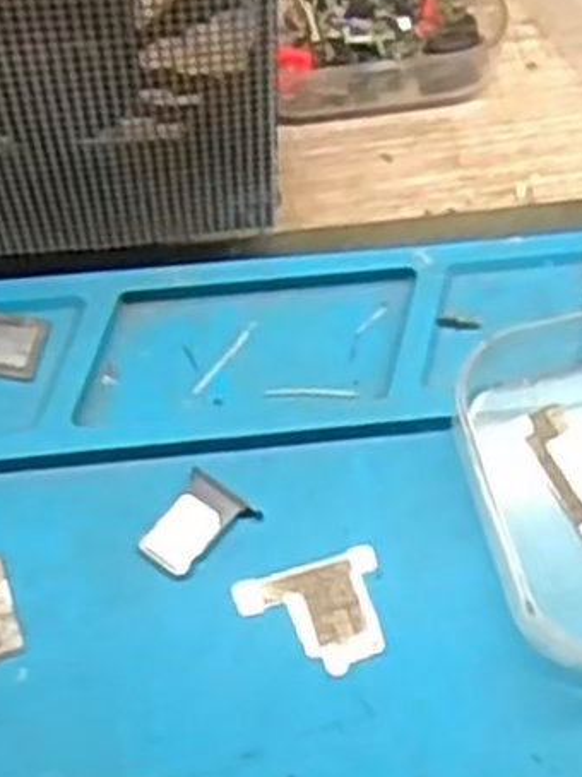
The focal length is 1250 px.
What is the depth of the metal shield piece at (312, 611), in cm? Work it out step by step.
Opposite edges: (234, 604), (378, 560)
Actual size: about 2.6 cm
Size in pixels = sqrt((378 - 234)^2 + (604 - 560)^2) = 151 px
Depth = focal length * actual size / size in pixels = 1250 * 2.6 / 151 = 21.5 cm
